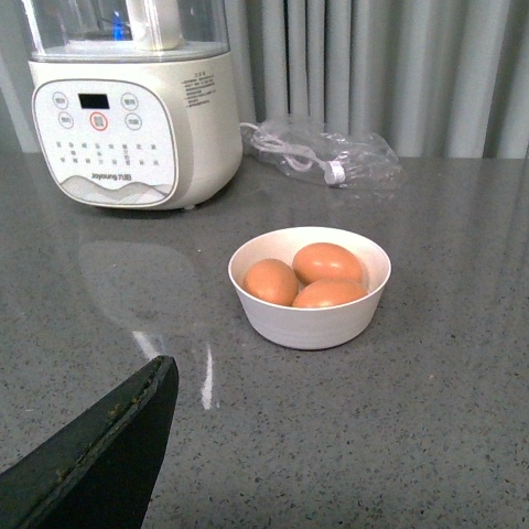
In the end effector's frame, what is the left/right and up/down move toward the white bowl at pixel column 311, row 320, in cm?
0.9 to the left and 9.9 down

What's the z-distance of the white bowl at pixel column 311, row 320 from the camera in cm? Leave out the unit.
28.2

